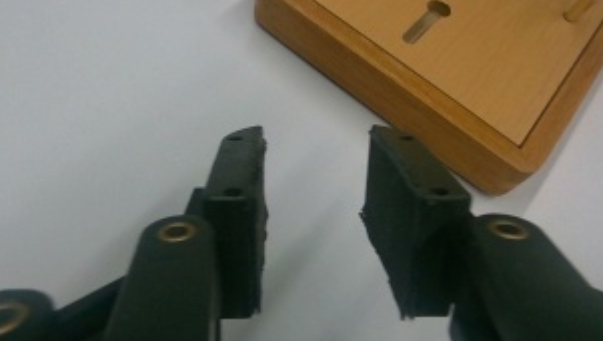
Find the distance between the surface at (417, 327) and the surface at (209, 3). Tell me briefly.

Just about 149 millimetres.

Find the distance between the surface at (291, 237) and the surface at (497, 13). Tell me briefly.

Just about 127 millimetres.

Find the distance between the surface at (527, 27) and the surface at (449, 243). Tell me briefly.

Just about 140 millimetres.

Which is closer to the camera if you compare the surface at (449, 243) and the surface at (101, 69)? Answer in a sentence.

The closer one is the surface at (449, 243).

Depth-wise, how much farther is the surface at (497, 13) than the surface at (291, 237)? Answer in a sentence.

My estimate is 42 millimetres.

